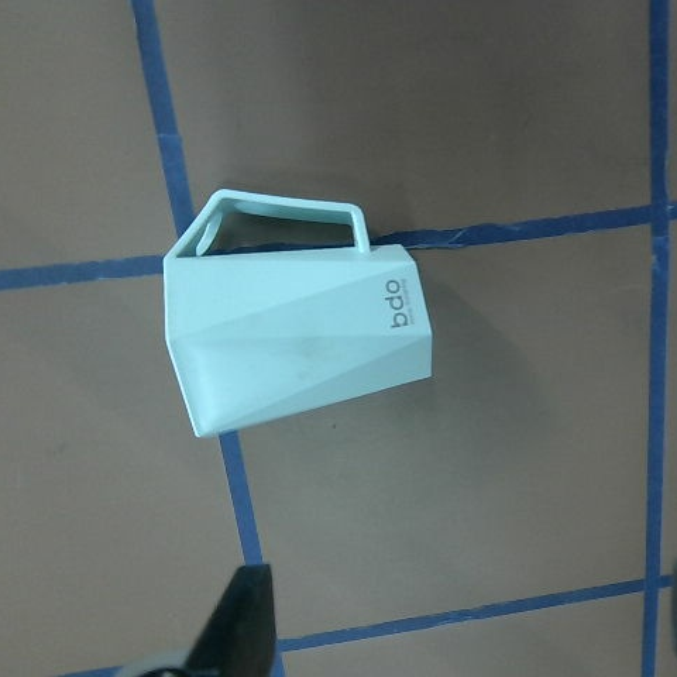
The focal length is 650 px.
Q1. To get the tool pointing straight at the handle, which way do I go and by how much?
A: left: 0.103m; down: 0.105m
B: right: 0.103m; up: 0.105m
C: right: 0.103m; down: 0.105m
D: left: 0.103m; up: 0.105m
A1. D: left: 0.103m; up: 0.105m

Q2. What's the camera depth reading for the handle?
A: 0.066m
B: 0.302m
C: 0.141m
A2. B: 0.302m

